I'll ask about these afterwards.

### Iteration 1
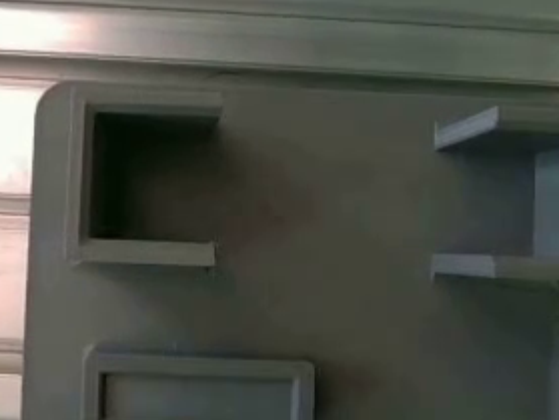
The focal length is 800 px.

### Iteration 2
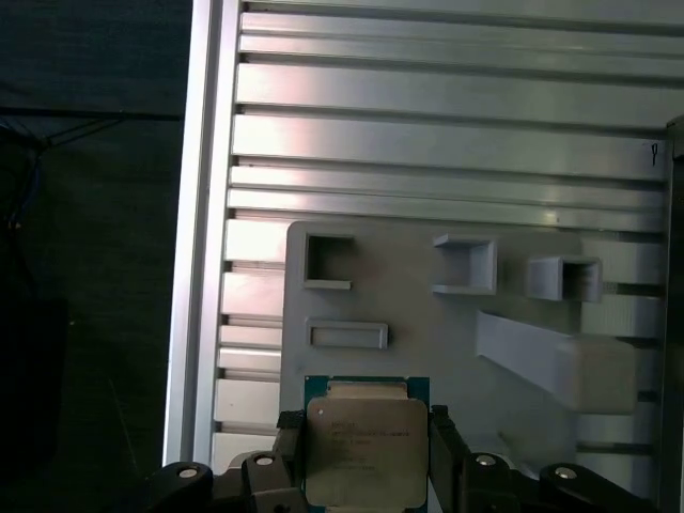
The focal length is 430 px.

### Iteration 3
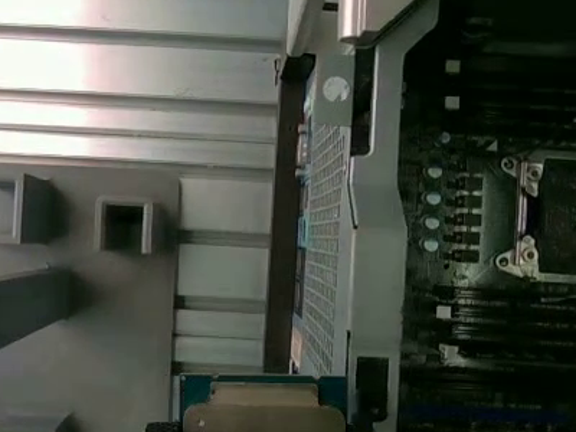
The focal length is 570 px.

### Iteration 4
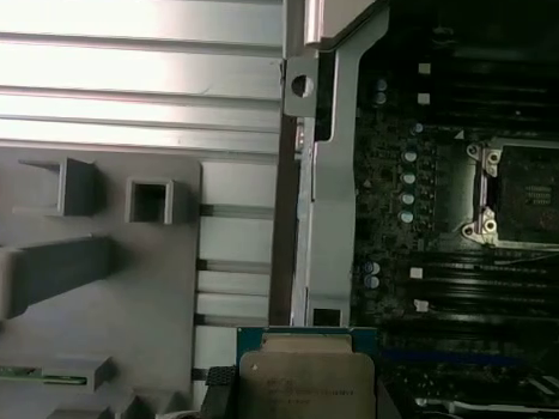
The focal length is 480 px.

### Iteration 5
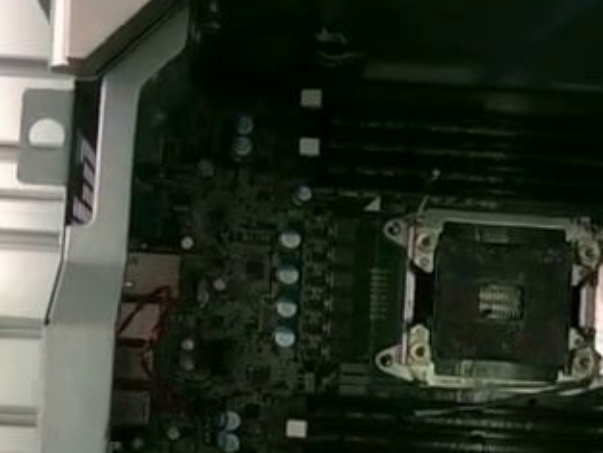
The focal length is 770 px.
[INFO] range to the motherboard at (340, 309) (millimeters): 324
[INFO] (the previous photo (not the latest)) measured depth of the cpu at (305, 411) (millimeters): 150
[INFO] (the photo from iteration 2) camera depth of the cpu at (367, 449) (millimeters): 148
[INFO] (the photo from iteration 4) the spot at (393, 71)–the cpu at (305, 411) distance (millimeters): 245
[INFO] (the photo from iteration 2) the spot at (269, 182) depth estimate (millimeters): 321
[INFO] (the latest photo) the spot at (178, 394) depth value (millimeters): 313
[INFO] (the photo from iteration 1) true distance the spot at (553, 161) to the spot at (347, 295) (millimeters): 63
